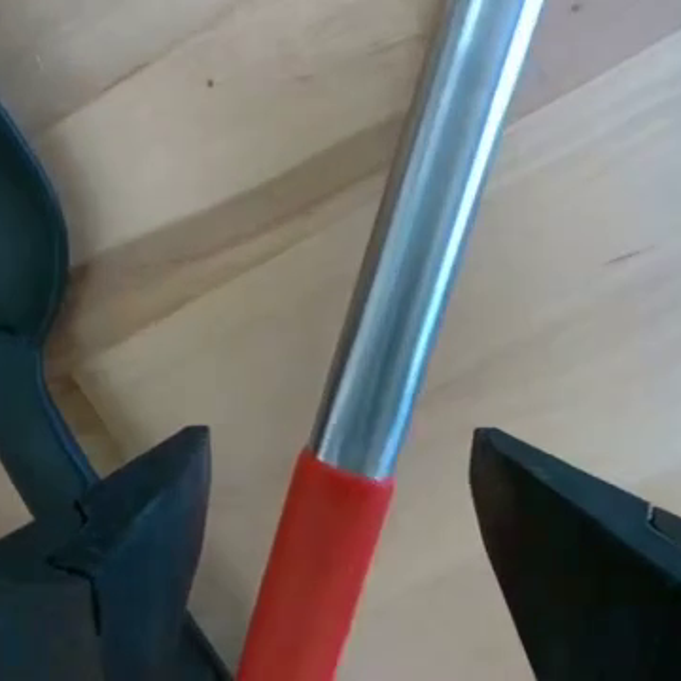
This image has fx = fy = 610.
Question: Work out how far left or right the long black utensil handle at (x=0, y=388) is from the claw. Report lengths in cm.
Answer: left: 7.1

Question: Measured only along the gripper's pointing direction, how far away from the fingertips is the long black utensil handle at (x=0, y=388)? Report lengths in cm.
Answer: 2.5

